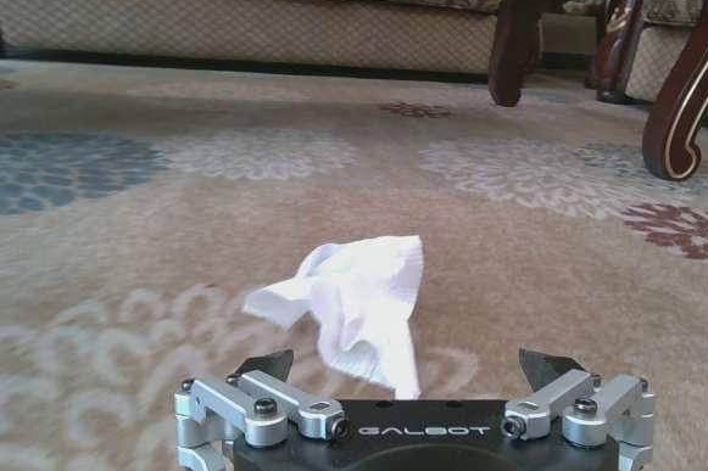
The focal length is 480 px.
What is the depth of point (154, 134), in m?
0.85
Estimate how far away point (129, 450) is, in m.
0.26
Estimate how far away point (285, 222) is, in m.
0.55
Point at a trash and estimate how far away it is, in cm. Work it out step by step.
Position in the image: (347, 301)
Endpoints: (244, 312), (410, 317)
Size in the image = √((410 − 244)² + (317 − 312)²) = 166 px
Real size ≈ 12.1 cm
Depth = focal length × real size / size in the image = 480 × 12.1 / 166 = 35.0 cm
